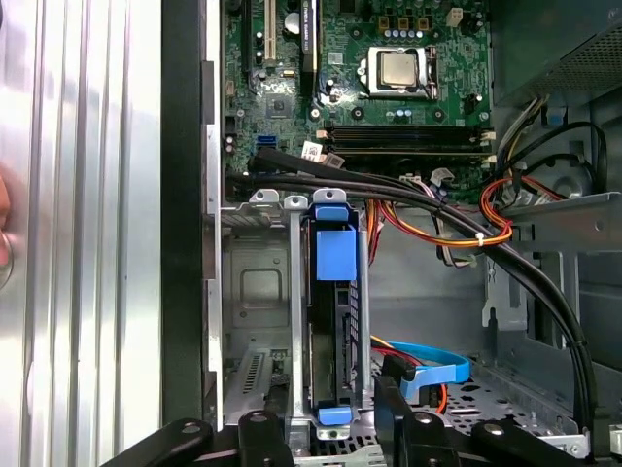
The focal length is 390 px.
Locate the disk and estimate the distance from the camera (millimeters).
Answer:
(332, 322), 204 millimeters

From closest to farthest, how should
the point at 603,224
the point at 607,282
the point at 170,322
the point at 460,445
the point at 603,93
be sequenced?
1. the point at 460,445
2. the point at 170,322
3. the point at 603,224
4. the point at 607,282
5. the point at 603,93

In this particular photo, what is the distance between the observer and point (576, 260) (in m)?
0.252

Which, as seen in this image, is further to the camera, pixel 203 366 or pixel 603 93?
pixel 603 93

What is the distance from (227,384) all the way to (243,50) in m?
0.276

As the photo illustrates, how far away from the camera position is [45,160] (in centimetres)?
34.7

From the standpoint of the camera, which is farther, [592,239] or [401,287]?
[401,287]

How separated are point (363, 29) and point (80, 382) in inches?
16.17

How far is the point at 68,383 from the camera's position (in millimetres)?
341

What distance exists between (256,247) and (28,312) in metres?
0.212

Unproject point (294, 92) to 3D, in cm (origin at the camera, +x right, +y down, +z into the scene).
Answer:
(-1.5, -13.0, 34.3)

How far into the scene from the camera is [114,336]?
345 mm

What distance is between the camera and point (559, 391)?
27.2cm

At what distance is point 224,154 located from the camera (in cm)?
33.6

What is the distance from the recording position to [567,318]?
0.769 feet

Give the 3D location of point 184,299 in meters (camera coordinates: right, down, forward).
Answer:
(-0.059, 0.028, 0.179)

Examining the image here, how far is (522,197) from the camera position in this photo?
32.9cm

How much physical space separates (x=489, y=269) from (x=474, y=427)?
224mm
